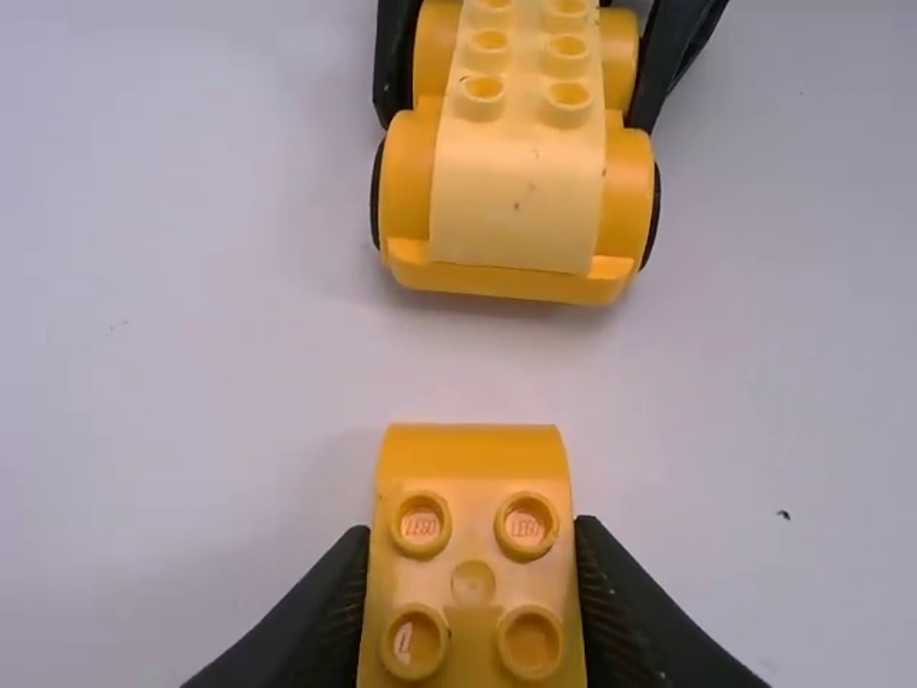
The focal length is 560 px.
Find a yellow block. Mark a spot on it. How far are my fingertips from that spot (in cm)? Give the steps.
Where the fingertips would meet: pixel (473, 552), depth ≈ 9.5 cm
Yellow block: pixel (473, 595), depth ≈ 8.1 cm
Ahead = object depth − fingertip depth = 8.1 − 9.5 = -1.4 cm
Right of the fingertips ≈ 0.0 cm
Down from the fingertips ≈ 0.1 cm
Distance = √(ahead² + right² + down²) = √((-1.4)² + 0.0² + 0.1²) = 1.4 cm
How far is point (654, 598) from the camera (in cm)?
6.6
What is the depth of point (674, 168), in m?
0.16
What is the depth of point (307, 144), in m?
0.16
